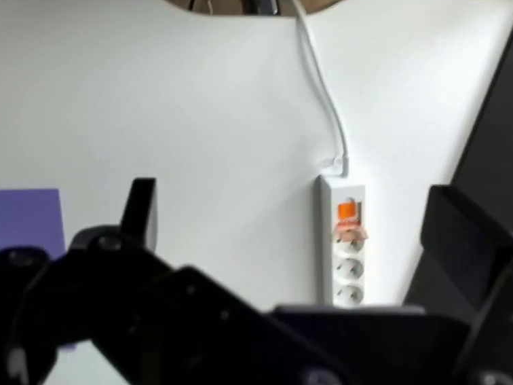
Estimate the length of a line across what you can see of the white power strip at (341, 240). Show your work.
Actual span ≈ 5.9 cm
Endpoints: (319, 241), (364, 240)
Apparent span = √((364 − 319)² + (241 − 240)²) = 45 px
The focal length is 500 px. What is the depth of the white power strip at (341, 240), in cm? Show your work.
Depth = focal length × actual span ÷ apparent span = 500 × 5.9 ÷ 45 = 65.6 cm
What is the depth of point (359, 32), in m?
0.590
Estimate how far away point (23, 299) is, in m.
0.094
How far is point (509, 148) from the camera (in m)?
0.657
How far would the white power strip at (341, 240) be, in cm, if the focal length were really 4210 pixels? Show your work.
Depth = focal length × actual span ÷ apparent span = 4210 × 5.9 ÷ 45 = 552.0 cm
